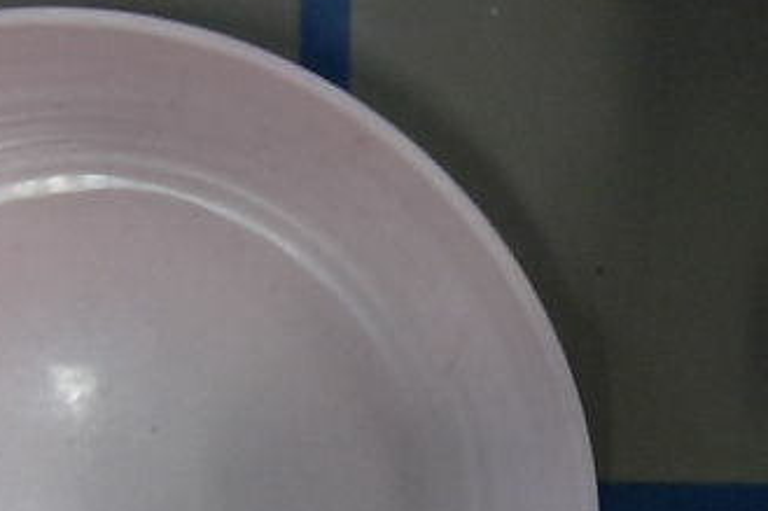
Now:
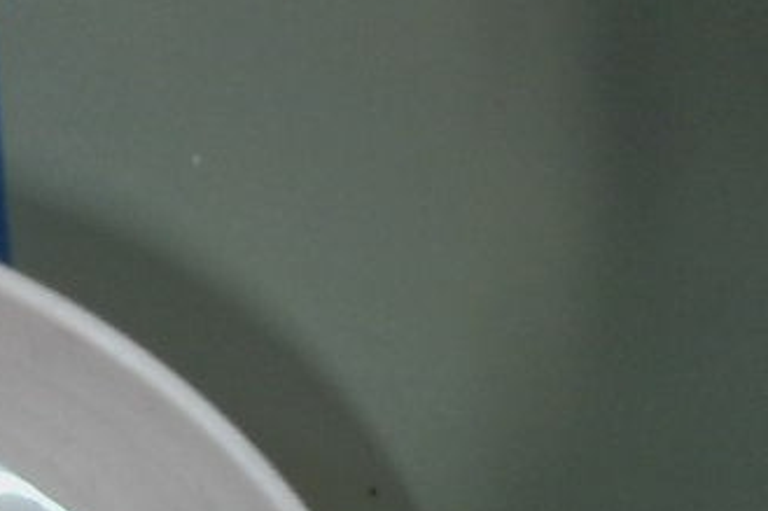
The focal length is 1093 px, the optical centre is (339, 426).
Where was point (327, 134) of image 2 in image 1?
out of view
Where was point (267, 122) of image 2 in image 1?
out of view
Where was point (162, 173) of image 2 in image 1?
[467, 20]
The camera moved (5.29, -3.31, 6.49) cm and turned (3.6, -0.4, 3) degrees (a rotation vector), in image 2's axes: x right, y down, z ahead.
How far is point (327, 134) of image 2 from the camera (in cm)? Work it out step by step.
In image 1: out of view, so can't triangulate
Depth ≈ 17.1 cm
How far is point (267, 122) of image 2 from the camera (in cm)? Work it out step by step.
In image 1: out of view, so can't triangulate
Depth ≈ 17.1 cm
